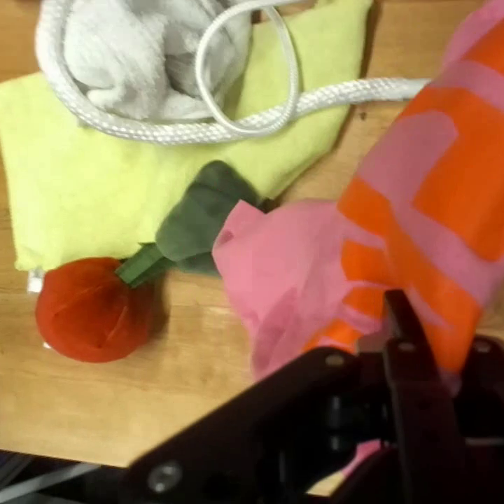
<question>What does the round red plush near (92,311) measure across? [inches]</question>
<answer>approximately 4.0 in</answer>
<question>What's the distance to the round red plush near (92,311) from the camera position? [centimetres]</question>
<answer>approximately 35.9 cm</answer>
